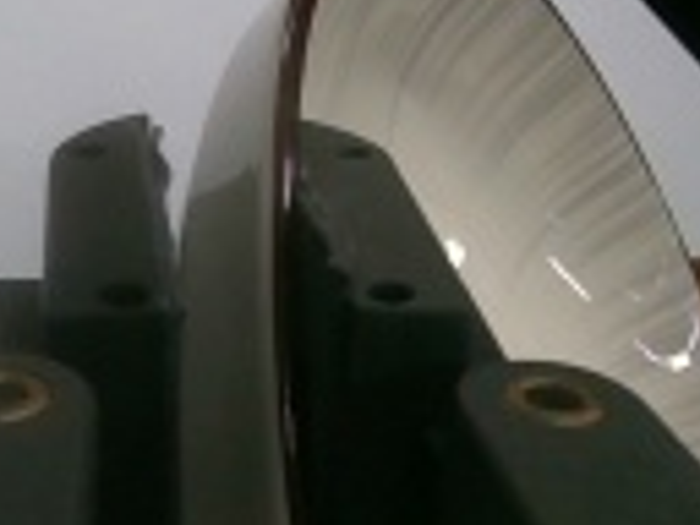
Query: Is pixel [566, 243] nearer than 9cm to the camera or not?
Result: no
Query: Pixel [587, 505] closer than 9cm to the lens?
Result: yes
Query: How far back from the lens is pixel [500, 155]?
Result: 20.2cm
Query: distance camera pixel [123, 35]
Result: 40.5cm
